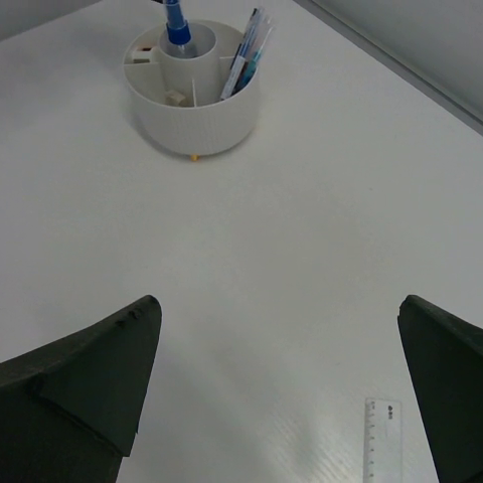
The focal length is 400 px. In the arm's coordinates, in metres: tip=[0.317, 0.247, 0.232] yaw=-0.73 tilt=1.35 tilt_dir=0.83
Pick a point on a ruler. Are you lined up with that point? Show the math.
Ruler: pixel (383, 443)
Where the gripper would land, going straight down: (270, 399)
Error right in the image: about 0.101 m
Error up in the image: about -0.037 m
Image right, in the arm's axes = (cos(yaw), sin(yaw)) = (cos(-0.73), sin(-0.73)) = (0.745, -0.667)
Image up, in the arm's axes = (-sin(yaw), cos(yaw)) = (0.667, 0.745)
Move = error right * image right + error up * image up = 0.101 * (0.745, -0.667) + (-0.037) * (0.667, 0.745) = (0.051, -0.095) m
Target = tip + move = (0.317, 0.247) + (0.051, -0.095) = (0.368, 0.152) m
Length of the move = sqrt(0.051^2 + (-0.095)^2) = 0.108 m
Lined up (within 0.02 m)? 0.108 >= 0.02, so no
